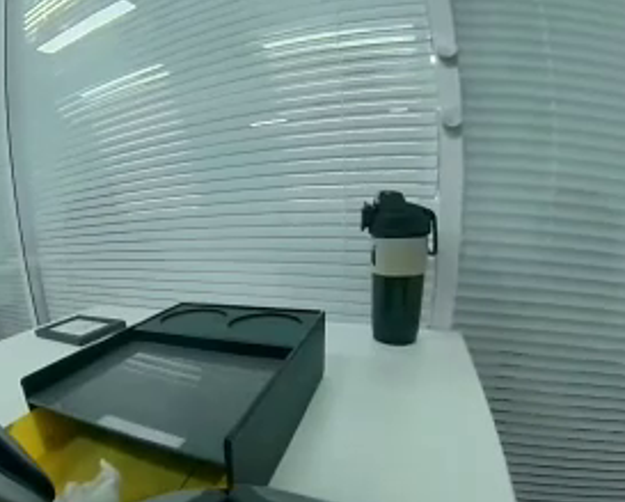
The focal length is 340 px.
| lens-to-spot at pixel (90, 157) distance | 687 millimetres |
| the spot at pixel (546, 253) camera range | 510 millimetres |
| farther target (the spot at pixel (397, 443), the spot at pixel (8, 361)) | The spot at pixel (8, 361) |
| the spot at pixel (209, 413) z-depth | 216 millimetres |
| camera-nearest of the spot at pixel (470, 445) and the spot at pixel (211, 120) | The spot at pixel (470, 445) |
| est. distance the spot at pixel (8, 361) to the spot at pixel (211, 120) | 546 millimetres |
